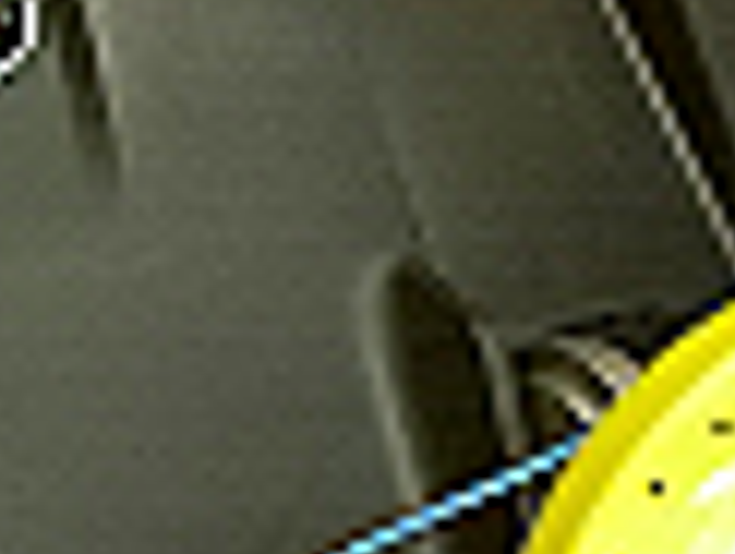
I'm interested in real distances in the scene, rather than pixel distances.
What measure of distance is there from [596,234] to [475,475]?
17.3cm

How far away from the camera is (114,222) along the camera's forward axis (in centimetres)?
44.0

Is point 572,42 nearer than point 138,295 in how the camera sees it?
No

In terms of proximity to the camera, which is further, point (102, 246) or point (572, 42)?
point (572, 42)

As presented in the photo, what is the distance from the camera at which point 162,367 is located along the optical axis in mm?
425

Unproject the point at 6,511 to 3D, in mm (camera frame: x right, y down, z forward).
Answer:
(-130, 85, 389)

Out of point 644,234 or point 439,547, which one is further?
point 644,234

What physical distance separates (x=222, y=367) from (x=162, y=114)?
114mm

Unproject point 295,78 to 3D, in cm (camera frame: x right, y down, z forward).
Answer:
(-3.3, -8.9, 48.8)

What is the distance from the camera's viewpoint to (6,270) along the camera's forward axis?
42.0 centimetres

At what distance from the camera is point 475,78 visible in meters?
0.56

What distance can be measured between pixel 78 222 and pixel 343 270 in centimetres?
11.1

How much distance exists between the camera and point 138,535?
0.40 meters

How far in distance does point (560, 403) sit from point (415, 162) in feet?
0.57

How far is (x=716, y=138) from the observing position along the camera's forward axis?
567mm

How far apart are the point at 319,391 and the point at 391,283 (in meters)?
0.06

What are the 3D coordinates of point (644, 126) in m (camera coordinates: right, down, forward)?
(0.146, -0.080, 0.586)

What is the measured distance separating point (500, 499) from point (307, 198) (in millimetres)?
150

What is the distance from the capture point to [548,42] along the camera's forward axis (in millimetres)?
589

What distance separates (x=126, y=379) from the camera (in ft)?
1.37

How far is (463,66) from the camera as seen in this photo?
1.856ft
